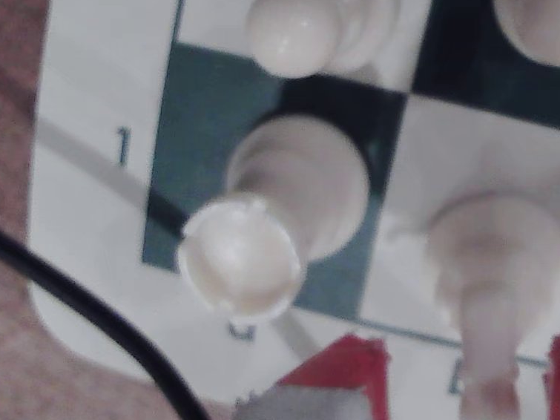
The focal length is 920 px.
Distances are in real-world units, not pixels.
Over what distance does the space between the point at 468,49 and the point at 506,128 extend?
13mm

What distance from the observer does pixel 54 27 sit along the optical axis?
0.468ft

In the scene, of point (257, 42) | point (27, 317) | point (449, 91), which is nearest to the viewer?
point (257, 42)

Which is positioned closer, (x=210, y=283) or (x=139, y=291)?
(x=210, y=283)

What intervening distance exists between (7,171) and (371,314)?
6.9 cm

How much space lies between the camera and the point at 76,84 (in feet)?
0.476

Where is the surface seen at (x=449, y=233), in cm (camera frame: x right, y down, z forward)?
(2.4, 0.3, 13.0)

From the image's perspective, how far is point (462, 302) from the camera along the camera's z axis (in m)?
0.119

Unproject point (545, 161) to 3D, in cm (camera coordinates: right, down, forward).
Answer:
(3.9, -0.7, 13.0)

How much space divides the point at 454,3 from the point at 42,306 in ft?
0.296

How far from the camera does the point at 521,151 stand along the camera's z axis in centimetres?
13.1

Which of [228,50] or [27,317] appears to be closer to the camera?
[228,50]

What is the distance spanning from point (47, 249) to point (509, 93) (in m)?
0.083

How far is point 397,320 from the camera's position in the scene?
0.472 feet

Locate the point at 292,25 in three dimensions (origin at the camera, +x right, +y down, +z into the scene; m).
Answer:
(0.001, -0.021, 0.103)

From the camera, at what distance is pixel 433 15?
0.128 metres

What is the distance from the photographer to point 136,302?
155 mm

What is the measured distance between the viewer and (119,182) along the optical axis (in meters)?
0.148

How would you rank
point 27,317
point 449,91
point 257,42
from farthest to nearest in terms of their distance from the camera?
point 27,317
point 449,91
point 257,42

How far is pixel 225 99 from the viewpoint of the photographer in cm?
14.0

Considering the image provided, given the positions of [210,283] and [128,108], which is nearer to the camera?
[210,283]

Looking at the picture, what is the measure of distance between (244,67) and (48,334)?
0.065 metres
